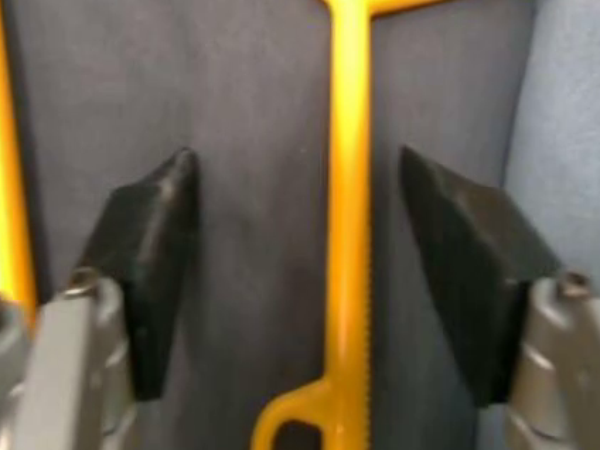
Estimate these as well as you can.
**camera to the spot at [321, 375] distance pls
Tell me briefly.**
The range from the camera to the spot at [321, 375] is 15.5cm.

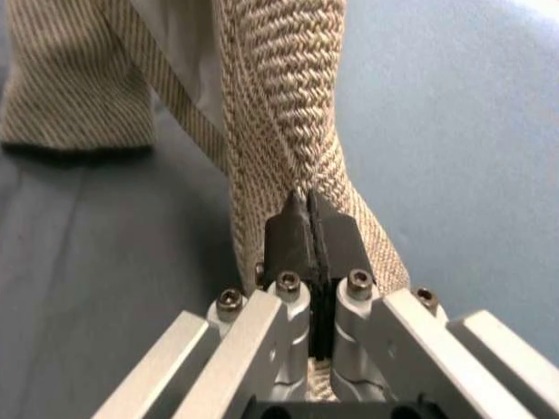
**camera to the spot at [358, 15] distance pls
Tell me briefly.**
The range from the camera to the spot at [358, 15] is 47.8cm.

